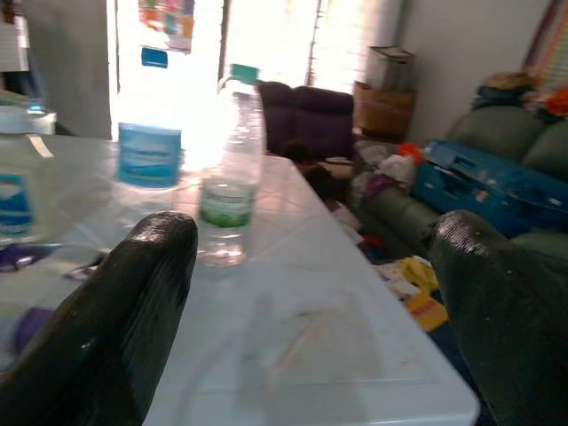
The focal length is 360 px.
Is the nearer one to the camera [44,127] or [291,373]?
[291,373]

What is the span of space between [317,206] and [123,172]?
35.0cm

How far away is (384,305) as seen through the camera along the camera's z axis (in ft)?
1.21

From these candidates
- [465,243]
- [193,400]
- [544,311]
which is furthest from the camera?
[193,400]

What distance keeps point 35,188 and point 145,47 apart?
17.3cm

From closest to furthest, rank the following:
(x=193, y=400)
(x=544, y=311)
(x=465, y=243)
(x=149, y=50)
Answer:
(x=544, y=311), (x=465, y=243), (x=193, y=400), (x=149, y=50)

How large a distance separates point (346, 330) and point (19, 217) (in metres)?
0.33

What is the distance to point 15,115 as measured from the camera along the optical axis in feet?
1.05

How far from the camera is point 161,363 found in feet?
0.26

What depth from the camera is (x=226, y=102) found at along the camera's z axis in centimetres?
35.1

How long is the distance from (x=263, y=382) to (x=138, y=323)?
223 mm

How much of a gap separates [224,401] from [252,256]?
196 millimetres

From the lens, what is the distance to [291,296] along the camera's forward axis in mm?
360

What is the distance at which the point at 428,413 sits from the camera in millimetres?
255

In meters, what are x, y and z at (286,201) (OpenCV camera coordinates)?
(0.008, -0.012, 0.601)

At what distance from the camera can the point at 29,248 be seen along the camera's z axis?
30.1cm

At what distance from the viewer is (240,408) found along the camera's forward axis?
9.32 inches

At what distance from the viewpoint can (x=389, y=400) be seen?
0.26m

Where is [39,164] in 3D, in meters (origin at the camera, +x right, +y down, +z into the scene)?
(-0.231, -0.042, 0.339)

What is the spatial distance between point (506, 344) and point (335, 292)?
12.58 inches

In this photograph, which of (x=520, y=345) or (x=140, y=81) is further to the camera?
(x=140, y=81)

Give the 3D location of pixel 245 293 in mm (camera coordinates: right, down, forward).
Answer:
(-36, 84, 354)

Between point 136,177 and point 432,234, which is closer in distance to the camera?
point 432,234
